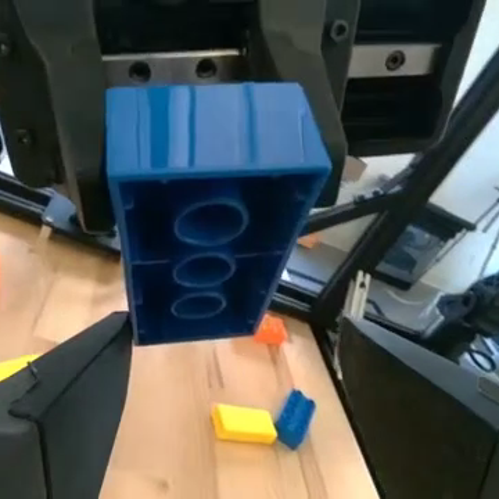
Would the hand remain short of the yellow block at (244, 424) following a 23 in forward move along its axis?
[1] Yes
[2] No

2

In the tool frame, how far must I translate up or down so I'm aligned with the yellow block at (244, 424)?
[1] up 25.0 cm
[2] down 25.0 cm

2

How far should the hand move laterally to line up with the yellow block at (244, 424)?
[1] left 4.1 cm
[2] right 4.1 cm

2

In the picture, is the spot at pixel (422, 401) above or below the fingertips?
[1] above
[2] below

2

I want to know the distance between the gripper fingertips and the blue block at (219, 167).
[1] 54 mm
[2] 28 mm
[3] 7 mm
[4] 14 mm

1

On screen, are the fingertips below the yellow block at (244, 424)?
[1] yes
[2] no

2

